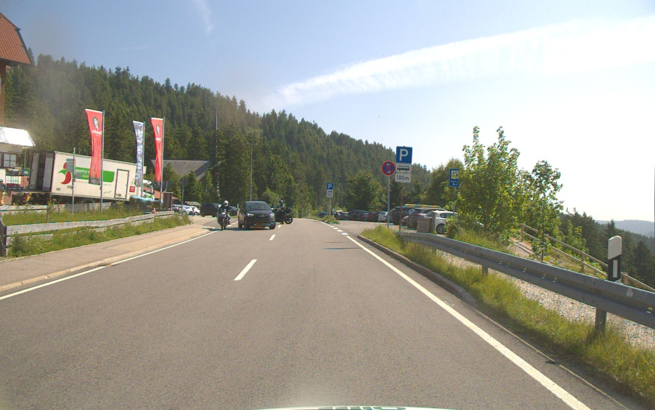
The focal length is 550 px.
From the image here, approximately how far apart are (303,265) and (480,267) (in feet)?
15.7

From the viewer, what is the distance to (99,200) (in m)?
38.7

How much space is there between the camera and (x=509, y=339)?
632 cm

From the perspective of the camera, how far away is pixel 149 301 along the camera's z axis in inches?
338

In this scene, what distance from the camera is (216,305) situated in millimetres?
8139

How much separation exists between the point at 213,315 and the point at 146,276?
4.56m

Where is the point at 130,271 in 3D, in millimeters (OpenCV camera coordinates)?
(-4513, 1483, 12285)

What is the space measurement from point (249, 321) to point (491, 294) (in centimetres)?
405

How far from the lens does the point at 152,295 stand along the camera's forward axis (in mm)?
9219

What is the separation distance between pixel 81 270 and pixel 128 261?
203 centimetres

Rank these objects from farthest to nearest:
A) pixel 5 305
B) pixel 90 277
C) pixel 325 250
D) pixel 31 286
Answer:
pixel 325 250 > pixel 90 277 > pixel 31 286 > pixel 5 305

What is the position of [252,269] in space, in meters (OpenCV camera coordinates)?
(-1.86, 1.49, 12.72)

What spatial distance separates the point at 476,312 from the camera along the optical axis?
7.90 m

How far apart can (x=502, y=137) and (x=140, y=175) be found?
27.4 meters

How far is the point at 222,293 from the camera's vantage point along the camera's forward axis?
930cm

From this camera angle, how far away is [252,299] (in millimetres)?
8714

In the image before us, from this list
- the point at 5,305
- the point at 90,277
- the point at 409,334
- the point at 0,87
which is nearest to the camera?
the point at 409,334

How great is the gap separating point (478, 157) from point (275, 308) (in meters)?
16.9

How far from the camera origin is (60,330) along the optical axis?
6607 millimetres

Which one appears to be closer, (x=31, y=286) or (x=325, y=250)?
(x=31, y=286)

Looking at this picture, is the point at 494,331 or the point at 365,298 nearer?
the point at 494,331

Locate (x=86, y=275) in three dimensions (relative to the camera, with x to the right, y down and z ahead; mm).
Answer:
(-5189, 1483, 11583)

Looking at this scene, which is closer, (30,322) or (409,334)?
(409,334)
